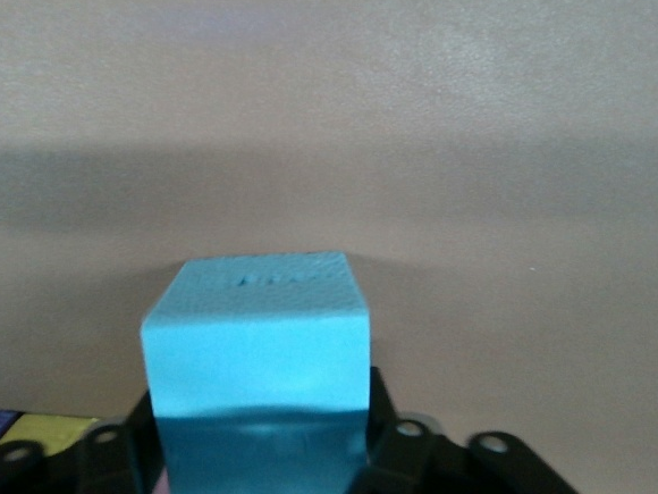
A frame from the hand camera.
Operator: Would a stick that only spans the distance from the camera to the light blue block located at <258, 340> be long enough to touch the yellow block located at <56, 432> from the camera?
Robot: no
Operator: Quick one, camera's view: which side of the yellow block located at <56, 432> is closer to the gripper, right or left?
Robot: right
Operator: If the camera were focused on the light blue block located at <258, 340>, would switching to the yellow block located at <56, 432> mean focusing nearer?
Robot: no
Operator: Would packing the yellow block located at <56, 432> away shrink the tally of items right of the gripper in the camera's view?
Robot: no
